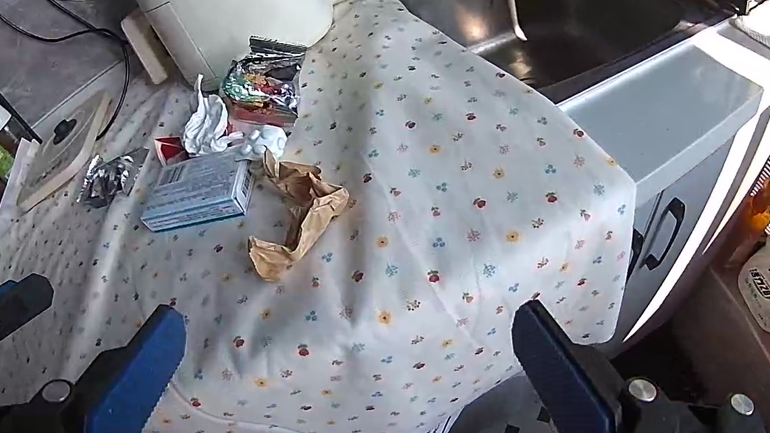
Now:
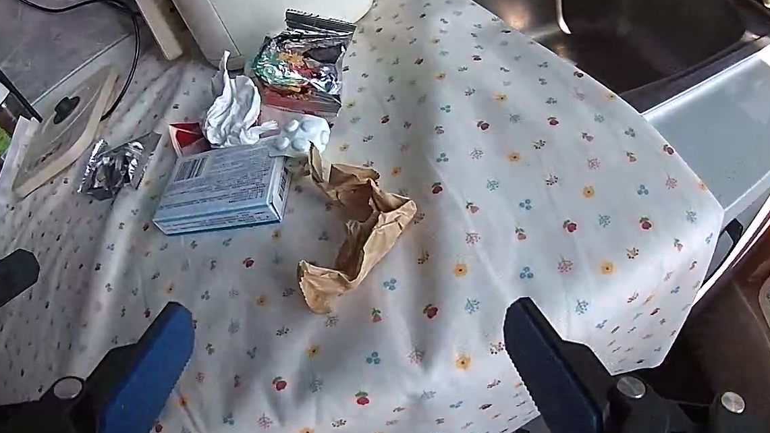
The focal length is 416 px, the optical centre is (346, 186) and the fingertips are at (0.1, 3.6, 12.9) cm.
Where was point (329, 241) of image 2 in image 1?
[282, 227]
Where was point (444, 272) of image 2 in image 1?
[369, 245]
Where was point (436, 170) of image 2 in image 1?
[367, 164]
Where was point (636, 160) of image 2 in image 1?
[546, 144]
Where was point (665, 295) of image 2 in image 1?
[586, 264]
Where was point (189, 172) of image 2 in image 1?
[171, 178]
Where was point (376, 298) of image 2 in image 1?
[316, 269]
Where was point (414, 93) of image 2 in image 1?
[356, 102]
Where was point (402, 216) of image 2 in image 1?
[334, 200]
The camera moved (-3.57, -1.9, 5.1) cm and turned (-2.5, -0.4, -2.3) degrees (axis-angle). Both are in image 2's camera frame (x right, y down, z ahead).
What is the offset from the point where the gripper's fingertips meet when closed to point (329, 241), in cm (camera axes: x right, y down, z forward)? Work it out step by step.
In image 1: (282, 227)
Lens distortion: small
With the camera's turn undone = (282, 227) rotated by (2.5, 0.4, 2.3) degrees = (284, 206)
Disparity in x = 284 − 329 = -45 px
Pixels from centre = 284 − 346 = -62 px
Depth = (focal length × move right − pixels from centre × move ahead) ÷ disparity = (416 × (-3.57) − (-62) × 5.1) ÷ (-45) = (-1485.12 − (-316.2)) ÷ (-45) = -1168.92 ÷ (-45) = 26.0 cm
Right of the camera = (x − centre x) × depth ÷ focal length = (329 − 346) × 26.0 ÷ 416 = -1.1 cm
Down from the camera = (y − centre y) × depth ÷ focal length = (241 − 186) × 26.0 ÷ 416 = 3.4 cm
Offset = (right, down, depth) − fingertips = (-1.1, 3.4, 26.0) − (0.1, 3.6, 12.9) = (-1.2, -0.2, 13.1) cm
Between the fingers? no
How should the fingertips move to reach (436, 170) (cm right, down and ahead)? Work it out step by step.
In image 1: (367, 164)
Lens distortion: small
With the camera's turn undone = (367, 164) rotated by (2.5, 0.4, 2.3) degrees = (371, 147)
Disparity in x = 371 − 436 = -65 px
Pixels from centre = 371 − 346 = 25 px
Depth = (focal length × move right − pixels from centre × move ahead) ÷ disparity = (416 × (-3.57) − 25 × 5.1) ÷ (-65) = (-1485.12 − 127.5) ÷ (-65) = -1612.62 ÷ (-65) = 24.8 cm
Right of the camera = (x − centre x) × depth ÷ focal length = (436 − 346) × 24.8 ÷ 416 = 5.4 cm
Down from the camera = (y − centre y) × depth ÷ focal length = (170 − 186) × 24.8 ÷ 416 = -1.0 cm
Offset = (right, down, depth) − fingertips = (5.4, -1.0, 24.8) − (0.1, 3.6, 12.9) = (5.3, -4.6, 11.9) cm
Between the fingers? no
